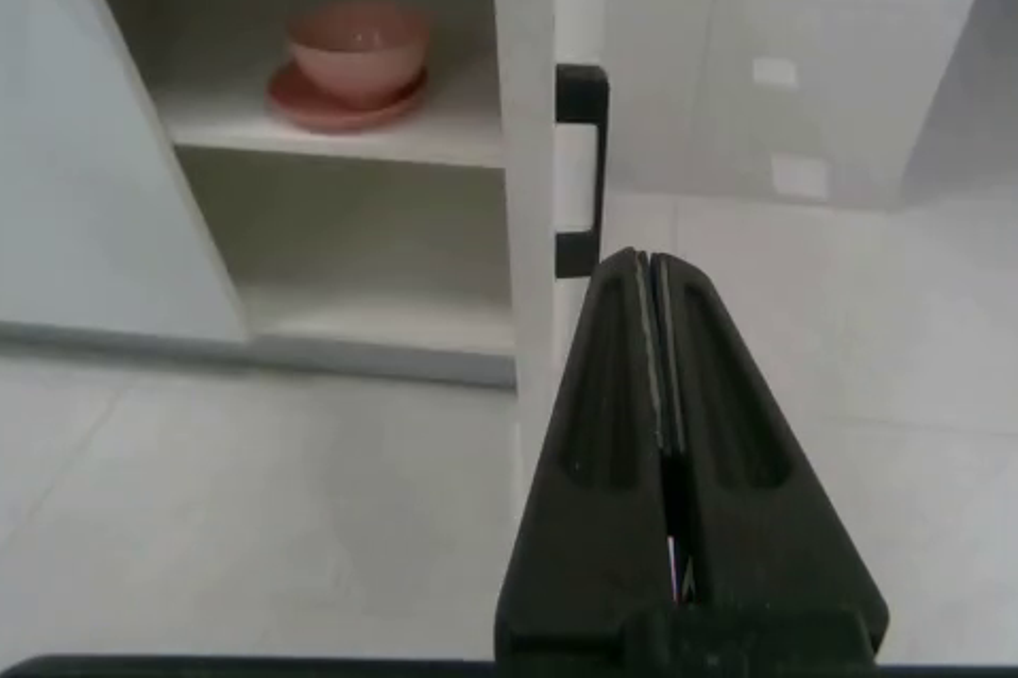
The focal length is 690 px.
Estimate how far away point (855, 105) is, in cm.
125.5
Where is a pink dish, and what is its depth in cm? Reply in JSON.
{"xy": [309, 107], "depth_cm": 75.7}
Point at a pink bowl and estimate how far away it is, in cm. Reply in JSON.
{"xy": [341, 28], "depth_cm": 78.4}
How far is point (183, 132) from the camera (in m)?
0.740
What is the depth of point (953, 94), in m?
1.704
